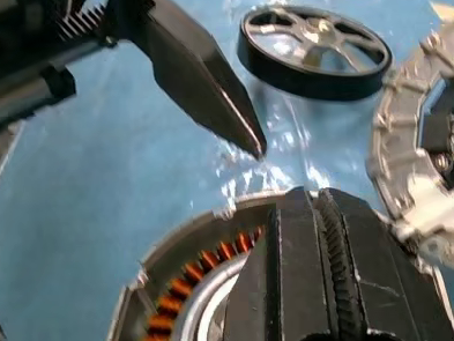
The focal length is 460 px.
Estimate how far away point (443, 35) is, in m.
0.15
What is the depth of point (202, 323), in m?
0.13
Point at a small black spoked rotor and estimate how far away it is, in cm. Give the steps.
Position in the image: (313, 52)
Edge pixels: (239, 35), (385, 71)
Apparent span = sqrt((385 - 239)^2 + (71 - 35)^2) = 150 px
True span: about 7.7 cm
Distance from the camera = focal length * true span / apparent span = 460 * 7.7 / 150 = 23.6 cm
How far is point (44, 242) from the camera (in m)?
0.20
